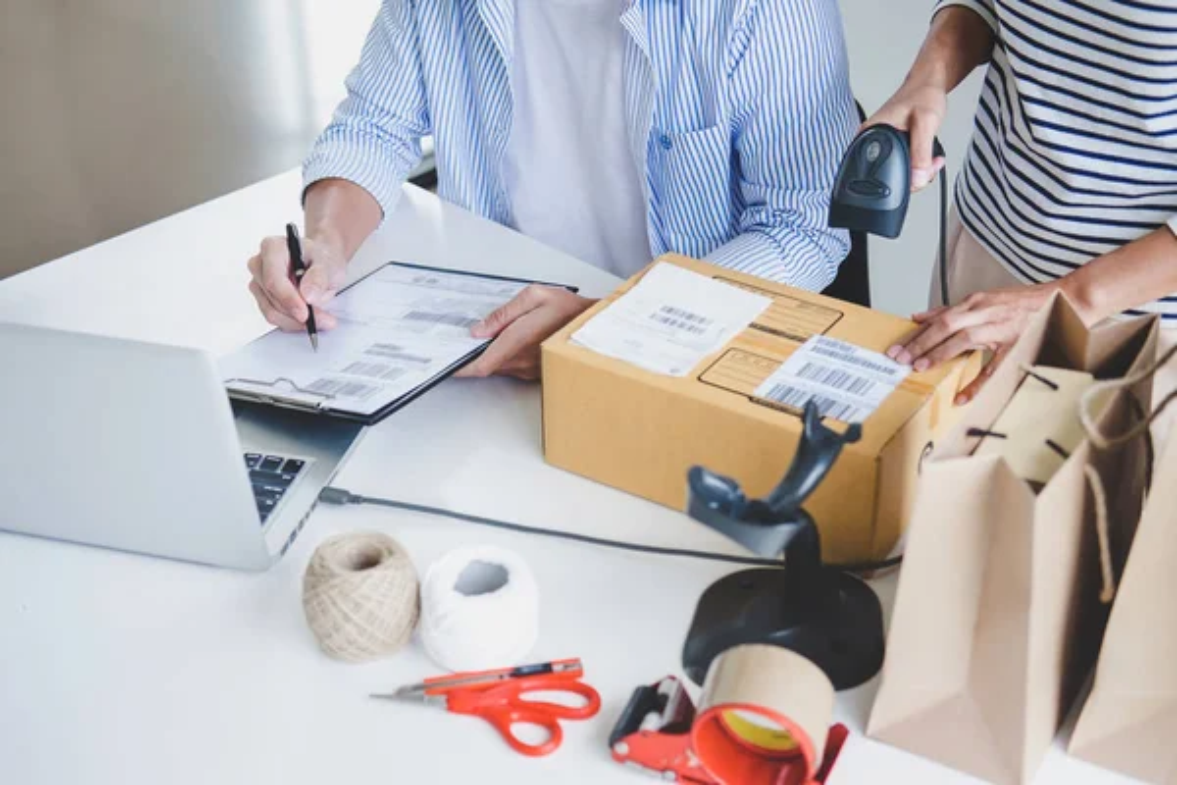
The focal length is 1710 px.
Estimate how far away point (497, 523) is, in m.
1.40
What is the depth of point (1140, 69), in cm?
153.6
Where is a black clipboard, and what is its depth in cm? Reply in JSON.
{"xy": [393, 403], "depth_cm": 145.1}
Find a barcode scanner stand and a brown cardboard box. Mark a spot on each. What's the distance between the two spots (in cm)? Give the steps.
Barcode scanner stand: pixel (791, 589), depth: about 123.8 cm
Brown cardboard box: pixel (744, 424), depth: about 132.4 cm
Gap in the image plane: about 12.0 cm
Depth gap = 132.4 - 123.8 = 8.6 cm
Total distance = sqrt(gap in the image plane^2 + depth gap^2) = sqrt(12.0^2 + 8.6^2) = 14.8 cm
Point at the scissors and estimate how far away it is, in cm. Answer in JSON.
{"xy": [511, 699], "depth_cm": 123.1}
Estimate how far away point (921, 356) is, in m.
1.38
